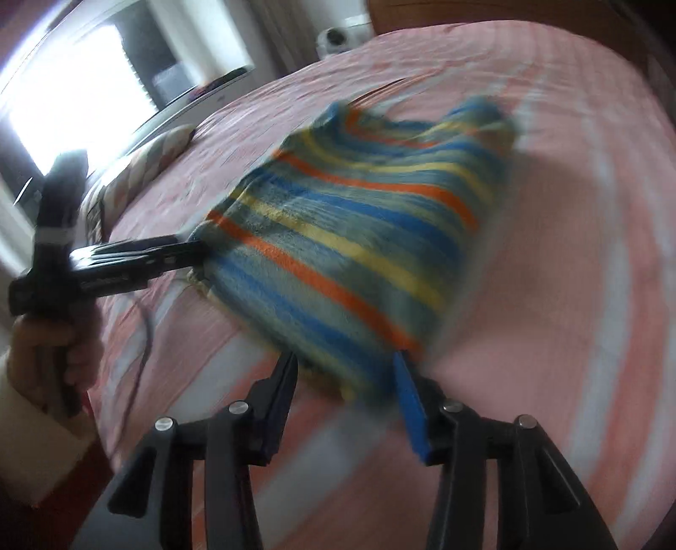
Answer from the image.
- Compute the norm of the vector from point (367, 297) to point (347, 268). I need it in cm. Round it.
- 2 centimetres
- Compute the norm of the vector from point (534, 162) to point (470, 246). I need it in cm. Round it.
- 12 centimetres
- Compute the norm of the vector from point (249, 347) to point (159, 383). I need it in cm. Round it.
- 8 centimetres
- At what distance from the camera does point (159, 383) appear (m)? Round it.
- 0.14 metres
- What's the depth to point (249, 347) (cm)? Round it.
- 13 centimetres
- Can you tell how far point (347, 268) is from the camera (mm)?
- 127 millimetres
